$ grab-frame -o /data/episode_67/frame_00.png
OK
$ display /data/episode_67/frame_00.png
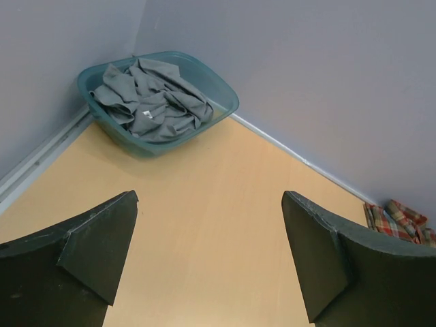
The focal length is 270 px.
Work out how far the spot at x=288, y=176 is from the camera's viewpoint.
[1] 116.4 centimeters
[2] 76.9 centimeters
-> 2
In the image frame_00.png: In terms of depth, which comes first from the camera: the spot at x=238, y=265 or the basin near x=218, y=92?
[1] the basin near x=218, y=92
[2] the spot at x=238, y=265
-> 2
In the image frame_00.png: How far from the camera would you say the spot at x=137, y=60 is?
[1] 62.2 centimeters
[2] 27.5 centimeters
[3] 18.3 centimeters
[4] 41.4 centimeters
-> 1
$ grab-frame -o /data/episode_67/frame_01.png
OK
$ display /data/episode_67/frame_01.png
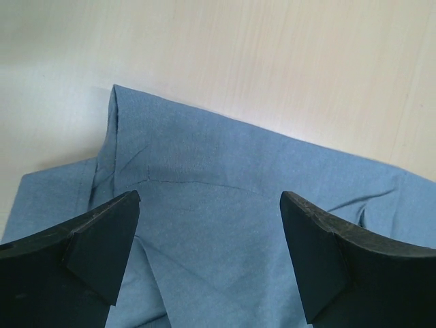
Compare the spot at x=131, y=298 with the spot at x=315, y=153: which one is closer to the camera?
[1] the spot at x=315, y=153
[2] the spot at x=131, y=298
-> 2
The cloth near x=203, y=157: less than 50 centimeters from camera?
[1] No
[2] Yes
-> 2
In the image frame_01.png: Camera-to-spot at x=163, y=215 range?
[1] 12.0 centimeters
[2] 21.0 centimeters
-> 2
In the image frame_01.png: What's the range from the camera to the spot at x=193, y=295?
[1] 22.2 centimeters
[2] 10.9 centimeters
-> 1
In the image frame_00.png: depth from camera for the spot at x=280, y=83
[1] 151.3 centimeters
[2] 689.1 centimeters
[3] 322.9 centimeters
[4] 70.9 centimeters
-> 4
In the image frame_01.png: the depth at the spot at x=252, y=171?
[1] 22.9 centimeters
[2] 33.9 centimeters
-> 1
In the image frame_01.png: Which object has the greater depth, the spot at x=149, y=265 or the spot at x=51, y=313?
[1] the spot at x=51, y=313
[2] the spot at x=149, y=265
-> 2
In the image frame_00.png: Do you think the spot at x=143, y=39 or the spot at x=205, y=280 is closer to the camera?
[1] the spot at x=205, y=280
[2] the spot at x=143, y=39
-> 1
